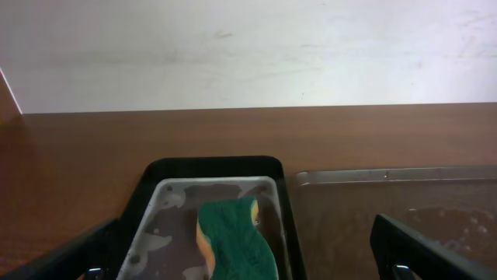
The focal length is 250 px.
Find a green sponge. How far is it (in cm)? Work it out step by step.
Location: (234, 247)
Edge pixels: (202, 253), (261, 234)
Apparent size = √((261 - 202)² + (253 - 234)²) = 62 px
Real size ≈ 6.5 cm
Depth = focal length · real size / apparent size = 250 · 6.5 / 62 = 26.2 cm
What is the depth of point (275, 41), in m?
0.553
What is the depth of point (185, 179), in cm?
37.6
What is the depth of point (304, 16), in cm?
52.9
